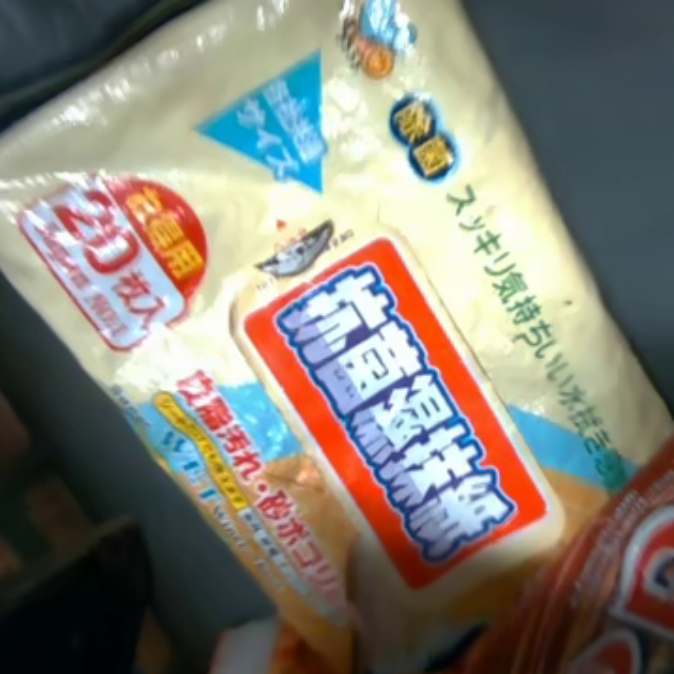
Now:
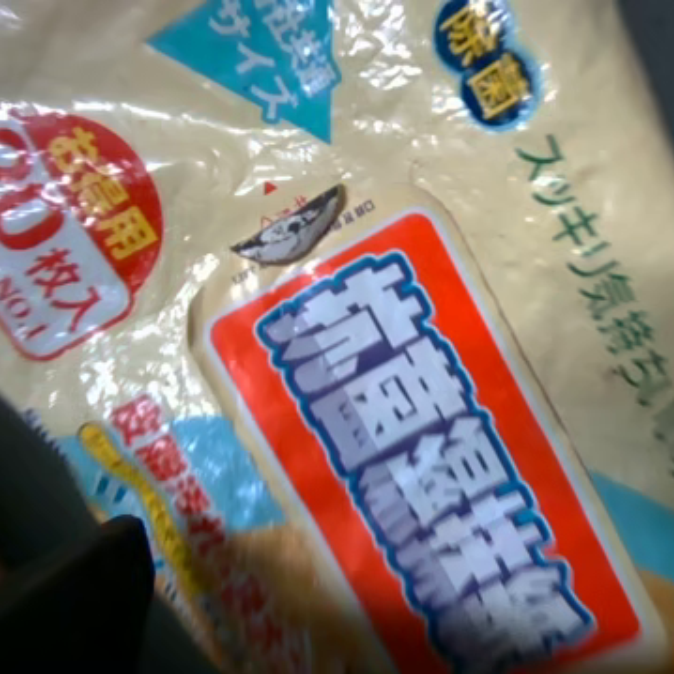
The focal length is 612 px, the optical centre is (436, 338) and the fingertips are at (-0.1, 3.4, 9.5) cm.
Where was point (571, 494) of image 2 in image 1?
[495, 421]
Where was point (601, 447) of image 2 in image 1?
[513, 388]
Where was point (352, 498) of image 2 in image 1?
[347, 434]
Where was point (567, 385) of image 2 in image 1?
[488, 347]
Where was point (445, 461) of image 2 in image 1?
[410, 405]
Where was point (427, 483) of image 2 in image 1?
[398, 421]
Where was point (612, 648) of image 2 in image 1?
[529, 524]
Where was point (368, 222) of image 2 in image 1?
[349, 245]
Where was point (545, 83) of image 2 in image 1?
[463, 152]
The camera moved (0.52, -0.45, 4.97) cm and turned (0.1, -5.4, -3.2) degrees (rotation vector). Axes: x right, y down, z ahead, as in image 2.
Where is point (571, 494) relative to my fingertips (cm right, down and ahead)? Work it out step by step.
Match in image 1: (495, 421)
Lens distortion: small
Corrected for the turn = (495, 421) rotated by (-0.1, 5.4, 3.2) degrees = (549, 428)
Parallax in y = 428 − 494 = -66 px
Pixels from centre = 428 − 338 = 90 px
Depth = (focal length × move down − pixels from centre × move ahead) ÷ parallax = (612 × (-0.45) − 90 × 4.97) ÷ (-66) = (-275.4 − 447.3) ÷ (-66) = -722.7 ÷ (-66) = 11.0 cm
Right of the camera = (x − centre x) × depth ÷ focal length = (571 − 436) × 11.0 ÷ 612 = 2.4 cm
Down from the camera = (y − centre y) × depth ÷ focal length = (494 − 338) × 11.0 ÷ 612 = 2.8 cm
From the fingertips = (right, down, depth) − fingertips = (2.4, 2.8, 11.0) − (-0.1, 3.4, 9.5) = (2.5, -0.6, 1.5) cm
Would the fingertips close on that exact spot? no
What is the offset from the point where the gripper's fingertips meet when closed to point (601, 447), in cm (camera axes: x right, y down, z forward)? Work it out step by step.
Match in image 1: (513, 388)
Lens distortion: small
Corrected for the turn = (513, 388) rotated by (-0.1, 5.4, 3.2) degrees = (569, 396)
Parallax in y = 396 − 447 = -51 px
Pixels from centre = 396 − 338 = 58 px
Depth = (focal length × move down − pixels from centre × move ahead) ÷ parallax = (612 × (-0.45) − 58 × 4.97) ÷ (-51) = (-275.4 − 288.26) ÷ (-51) = -563.66 ÷ (-51) = 11.1 cm
Right of the camera = (x − centre x) × depth ÷ focal length = (601 − 436) × 11.1 ÷ 612 = 3.0 cm
Down from the camera = (y − centre y) × depth ÷ focal length = (447 − 338) × 11.1 ÷ 612 = 2.0 cm
From the fingertips = (right, down, depth) − fingertips = (3.0, 2.0, 11.1) − (-0.1, 3.4, 9.5) = (3.1, -1.4, 1.6) cm
Would the fingertips close on that exact spot? no
